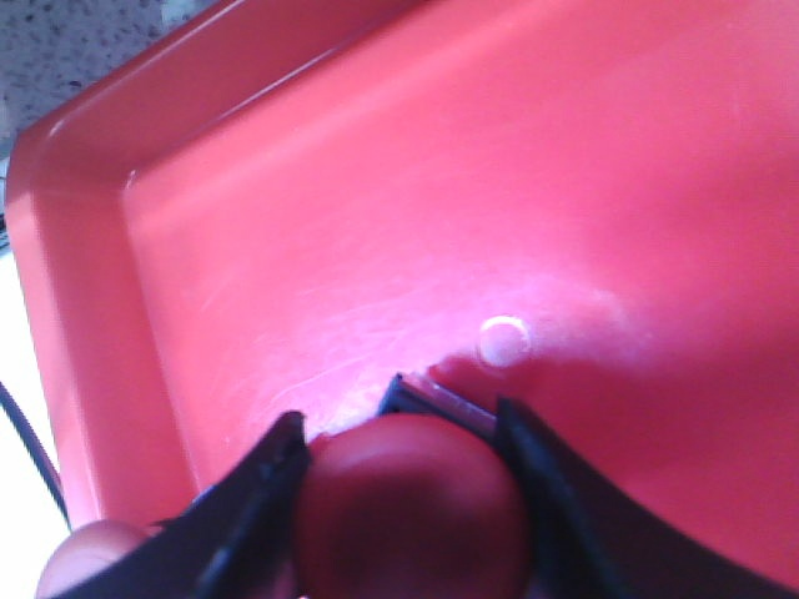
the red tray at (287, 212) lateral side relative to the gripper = left
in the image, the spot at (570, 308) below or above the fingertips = above
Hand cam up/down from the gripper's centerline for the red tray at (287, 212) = up
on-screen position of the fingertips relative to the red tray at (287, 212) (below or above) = below
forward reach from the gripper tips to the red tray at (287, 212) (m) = 0.097
